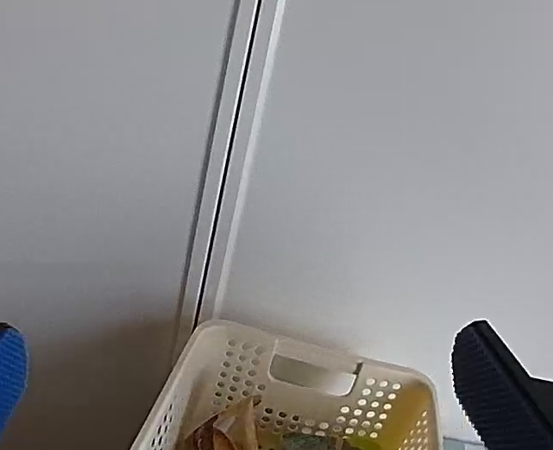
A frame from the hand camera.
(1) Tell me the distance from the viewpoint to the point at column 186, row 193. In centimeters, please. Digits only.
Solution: 40.5
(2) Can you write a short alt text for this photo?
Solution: A cream plastic basket with round holes, holding a few items, stands against pale grey-white panels.
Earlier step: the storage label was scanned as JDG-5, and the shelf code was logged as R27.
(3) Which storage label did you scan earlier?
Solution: JDG-5
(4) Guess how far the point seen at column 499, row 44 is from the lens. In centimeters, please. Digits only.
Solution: 33.9
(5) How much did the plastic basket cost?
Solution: I can't tell that from the photo.
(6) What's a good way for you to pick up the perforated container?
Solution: Grip its rim and keep it level.
